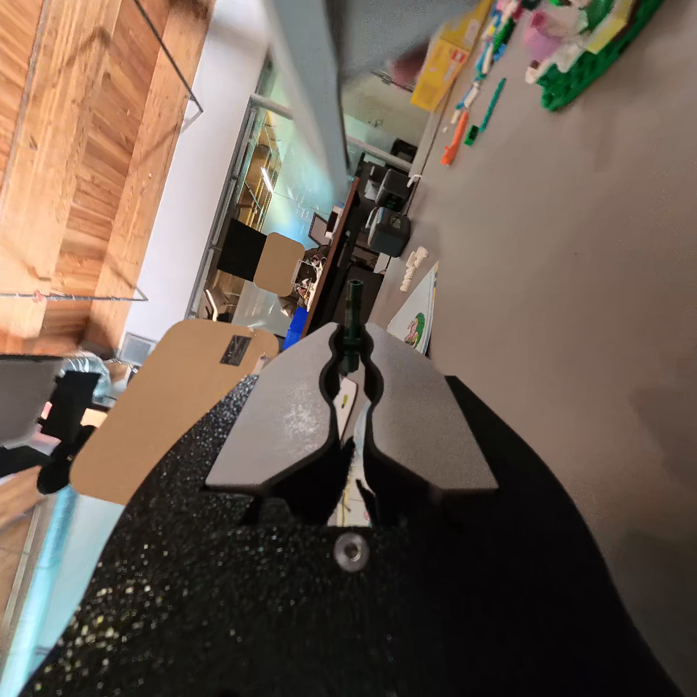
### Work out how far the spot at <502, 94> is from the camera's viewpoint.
From the lens, the spot at <502, 94> is about 0.291 m away.

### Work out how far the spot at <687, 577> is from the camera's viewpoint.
From the lens, the spot at <687, 577> is about 0.070 m away.

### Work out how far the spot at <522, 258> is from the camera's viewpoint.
From the lens, the spot at <522, 258> is about 0.174 m away.

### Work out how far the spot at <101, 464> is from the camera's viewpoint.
From the lens, the spot at <101, 464> is about 0.444 m away.

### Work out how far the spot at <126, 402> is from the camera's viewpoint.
From the lens, the spot at <126, 402> is about 0.501 m away.

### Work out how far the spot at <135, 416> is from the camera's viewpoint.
From the lens, the spot at <135, 416> is about 0.487 m away.

